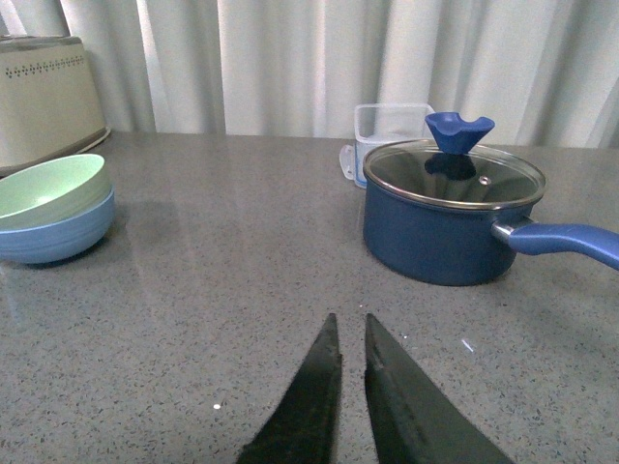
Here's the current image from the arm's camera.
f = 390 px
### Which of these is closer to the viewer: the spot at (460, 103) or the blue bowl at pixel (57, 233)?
the blue bowl at pixel (57, 233)

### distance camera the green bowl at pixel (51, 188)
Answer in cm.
45.4 centimeters

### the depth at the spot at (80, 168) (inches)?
17.5 inches

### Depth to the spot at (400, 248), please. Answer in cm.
36.7 centimeters

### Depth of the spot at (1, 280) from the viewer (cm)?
37.4 centimeters

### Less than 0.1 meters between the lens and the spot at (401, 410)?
yep

